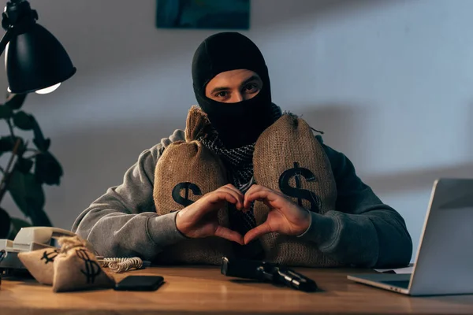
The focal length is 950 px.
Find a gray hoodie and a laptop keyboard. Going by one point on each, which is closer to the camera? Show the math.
Gray hoodie: at (329, 229), depth: about 240.8 cm
Laptop keyboard: at (398, 283), depth: about 206.0 cm
Comparison: 206.0 < 240.8
Closer: laptop keyboard
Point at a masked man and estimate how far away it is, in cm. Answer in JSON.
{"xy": [243, 183], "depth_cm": 273.2}
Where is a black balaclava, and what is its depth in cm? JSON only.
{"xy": [240, 113], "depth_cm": 268.7}
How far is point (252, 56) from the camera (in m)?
2.764
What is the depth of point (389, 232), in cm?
257.4
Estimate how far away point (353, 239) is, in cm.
243.3
